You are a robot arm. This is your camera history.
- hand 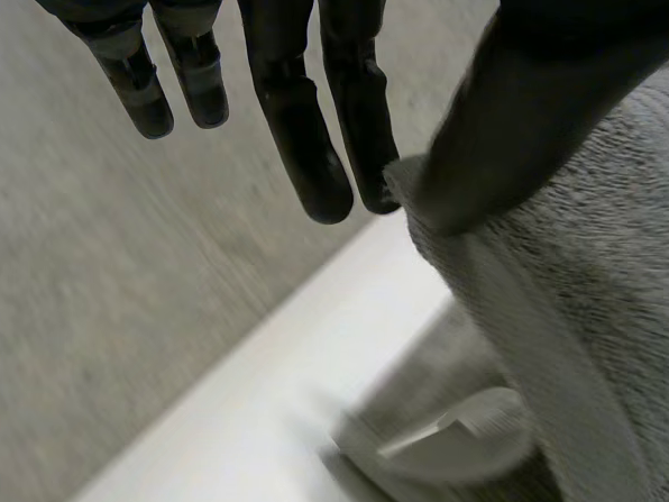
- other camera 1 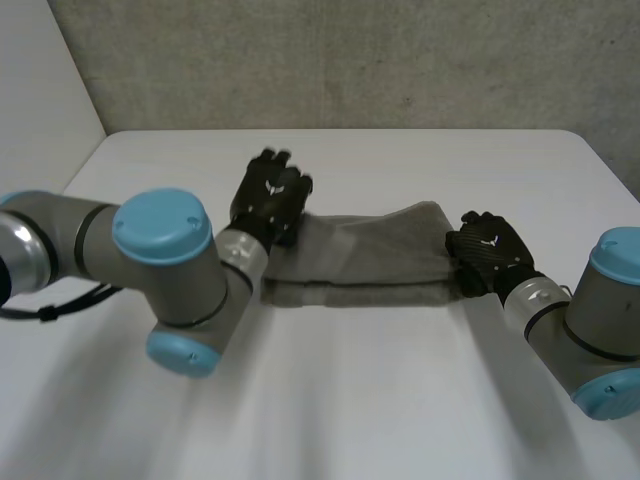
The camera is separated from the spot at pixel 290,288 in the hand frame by 64 centimeters.
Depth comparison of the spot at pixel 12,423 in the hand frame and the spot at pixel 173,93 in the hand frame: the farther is the spot at pixel 173,93 in the hand frame.
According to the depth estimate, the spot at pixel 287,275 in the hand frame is 64 centimeters from the camera.
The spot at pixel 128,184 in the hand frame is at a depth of 55 centimeters.
